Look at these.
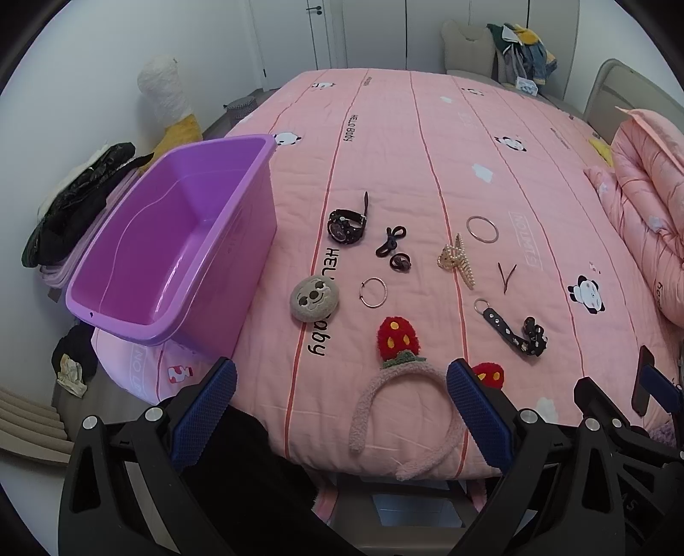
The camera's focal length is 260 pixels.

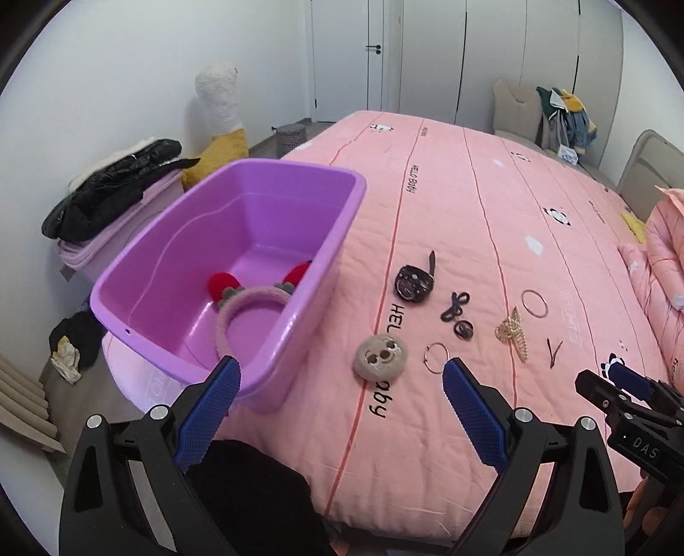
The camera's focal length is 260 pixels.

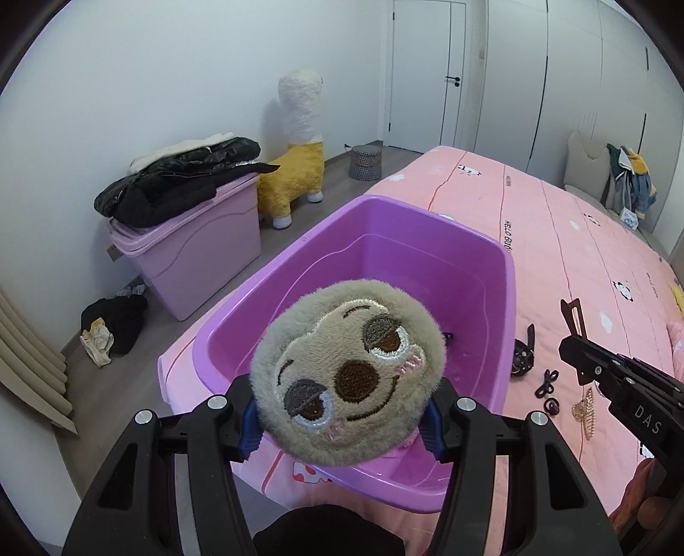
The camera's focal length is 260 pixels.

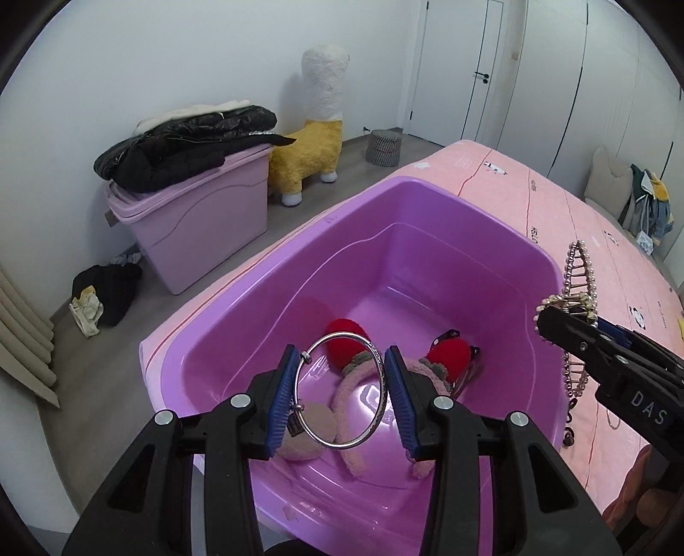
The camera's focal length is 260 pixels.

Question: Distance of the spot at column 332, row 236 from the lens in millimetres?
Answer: 231mm

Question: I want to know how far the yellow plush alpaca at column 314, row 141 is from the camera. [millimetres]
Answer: 1358mm

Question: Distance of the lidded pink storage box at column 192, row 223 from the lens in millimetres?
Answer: 839mm

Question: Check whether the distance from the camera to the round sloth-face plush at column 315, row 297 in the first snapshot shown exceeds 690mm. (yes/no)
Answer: No

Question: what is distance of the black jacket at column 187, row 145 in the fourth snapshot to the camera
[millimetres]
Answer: 720mm

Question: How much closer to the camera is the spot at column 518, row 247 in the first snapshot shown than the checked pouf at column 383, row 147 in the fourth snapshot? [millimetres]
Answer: 1364mm

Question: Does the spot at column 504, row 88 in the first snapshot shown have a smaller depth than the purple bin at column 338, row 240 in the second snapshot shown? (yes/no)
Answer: No

